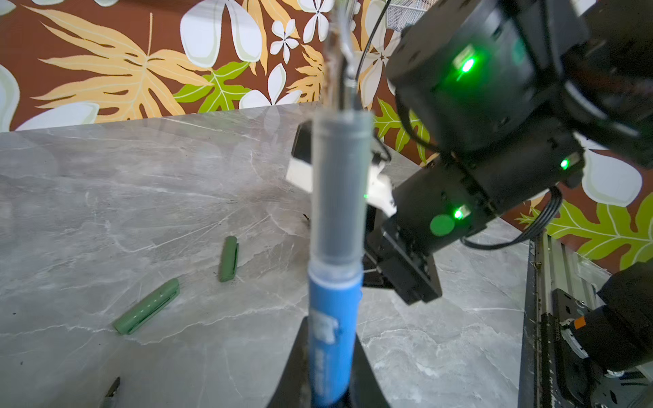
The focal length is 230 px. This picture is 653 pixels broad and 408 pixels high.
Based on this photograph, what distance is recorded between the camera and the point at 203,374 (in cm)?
20.4

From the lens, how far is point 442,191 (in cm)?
15.4

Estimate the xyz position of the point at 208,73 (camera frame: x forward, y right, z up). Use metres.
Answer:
(0.501, -0.256, 0.262)

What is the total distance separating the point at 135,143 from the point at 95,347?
315mm

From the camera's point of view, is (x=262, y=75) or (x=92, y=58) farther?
(x=262, y=75)

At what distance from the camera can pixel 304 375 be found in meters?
0.06

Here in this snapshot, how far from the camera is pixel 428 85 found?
10.6cm

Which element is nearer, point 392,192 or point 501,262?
point 392,192

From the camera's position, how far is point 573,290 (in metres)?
0.43

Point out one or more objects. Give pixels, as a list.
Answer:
- blue pen (334, 318)

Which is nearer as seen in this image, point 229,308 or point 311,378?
point 311,378

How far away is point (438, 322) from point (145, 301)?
0.34m

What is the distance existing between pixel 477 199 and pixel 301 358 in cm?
13.7

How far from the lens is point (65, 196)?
11.33 inches

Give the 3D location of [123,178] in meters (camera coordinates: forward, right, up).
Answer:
(0.332, -0.293, 0.032)

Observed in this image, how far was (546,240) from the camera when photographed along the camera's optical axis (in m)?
0.54

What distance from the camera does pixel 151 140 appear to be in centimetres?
41.0

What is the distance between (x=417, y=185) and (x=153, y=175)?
1.251ft
